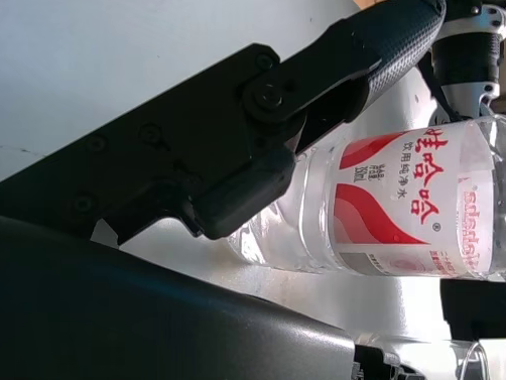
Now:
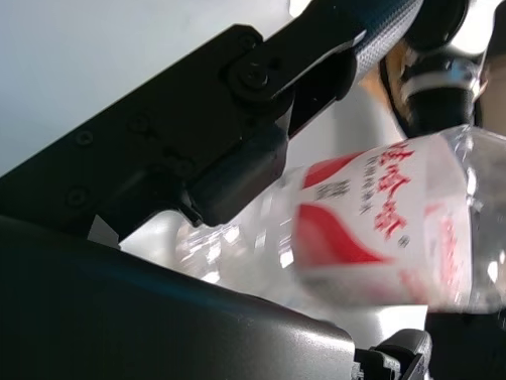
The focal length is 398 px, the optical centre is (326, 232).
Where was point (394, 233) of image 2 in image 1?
[428, 219]
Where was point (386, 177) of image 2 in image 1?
[421, 165]
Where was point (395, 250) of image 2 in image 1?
[428, 234]
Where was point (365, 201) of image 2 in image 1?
[401, 186]
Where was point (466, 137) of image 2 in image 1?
[497, 124]
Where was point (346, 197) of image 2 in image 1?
[383, 181]
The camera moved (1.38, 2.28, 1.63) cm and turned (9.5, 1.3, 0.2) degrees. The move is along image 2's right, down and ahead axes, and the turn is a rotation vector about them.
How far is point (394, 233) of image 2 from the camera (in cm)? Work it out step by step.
Same point in image 1: (428, 219)
Lens distortion: small
Corrected for the turn = (428, 219) rotated by (-9.5, -1.3, -0.2) degrees = (419, 285)
Parallax in y = 285 - 233 = 52 px
Pixels from centre = 285 - 232 = 53 px
Depth = (focal length · move down - pixels from centre · move ahead) / parallax = (398 · 2.28 - 53 · 1.63) / 52 = (907.44 - 86.39) / 52 = 821.05 / 52 = 15.8 cm
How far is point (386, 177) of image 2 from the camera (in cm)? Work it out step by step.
Same point in image 1: (421, 165)
Lens distortion: small
Corrected for the turn = (421, 165) rotated by (-9.5, -1.3, -0.2) degrees = (410, 231)
Parallax in y = 231 - 177 = 54 px
Pixels from centre = 231 - 232 = -1 px
Depth = (focal length · move down - pixels from centre · move ahead) / parallax = (398 · 2.28 - (-1) · 1.63) / 54 = (907.44 - (-1.63)) / 54 = 909.07 / 54 = 16.8 cm
